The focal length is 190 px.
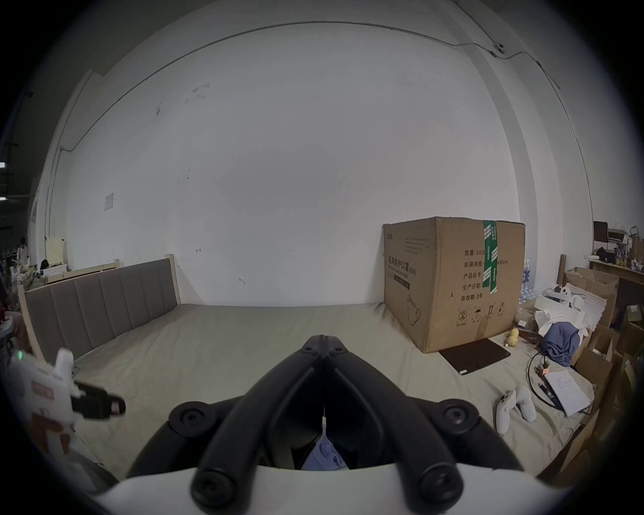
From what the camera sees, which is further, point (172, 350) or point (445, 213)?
point (445, 213)

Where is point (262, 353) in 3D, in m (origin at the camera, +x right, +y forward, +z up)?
(-0.226, 0.651, -0.364)

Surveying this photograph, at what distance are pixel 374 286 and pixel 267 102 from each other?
1488mm

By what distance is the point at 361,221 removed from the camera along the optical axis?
1.136 m

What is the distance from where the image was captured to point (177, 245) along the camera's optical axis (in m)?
1.156

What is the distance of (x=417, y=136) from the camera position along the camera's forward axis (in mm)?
1049

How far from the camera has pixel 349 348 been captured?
26.50 inches

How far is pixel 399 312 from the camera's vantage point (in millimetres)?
885

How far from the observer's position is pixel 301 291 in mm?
1188

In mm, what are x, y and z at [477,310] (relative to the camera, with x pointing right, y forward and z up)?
(596, 554, -203)

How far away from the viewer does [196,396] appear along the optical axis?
0.375m

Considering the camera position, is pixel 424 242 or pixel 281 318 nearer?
pixel 424 242

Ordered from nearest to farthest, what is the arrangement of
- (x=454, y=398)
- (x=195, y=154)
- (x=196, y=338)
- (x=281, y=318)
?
1. (x=454, y=398)
2. (x=196, y=338)
3. (x=281, y=318)
4. (x=195, y=154)

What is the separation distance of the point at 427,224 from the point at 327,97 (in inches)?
44.76

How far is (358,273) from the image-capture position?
117.4 cm

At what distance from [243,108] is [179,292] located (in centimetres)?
147.1

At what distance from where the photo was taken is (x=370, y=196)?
3.659 feet

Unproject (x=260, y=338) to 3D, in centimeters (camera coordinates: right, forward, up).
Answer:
(-27.2, 76.6, -35.5)

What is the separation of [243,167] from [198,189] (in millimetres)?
370

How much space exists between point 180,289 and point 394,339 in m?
1.468

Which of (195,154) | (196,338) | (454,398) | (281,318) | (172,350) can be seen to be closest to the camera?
(454,398)

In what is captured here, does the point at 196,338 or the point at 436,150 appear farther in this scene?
the point at 436,150

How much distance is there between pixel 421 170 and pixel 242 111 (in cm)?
134.0
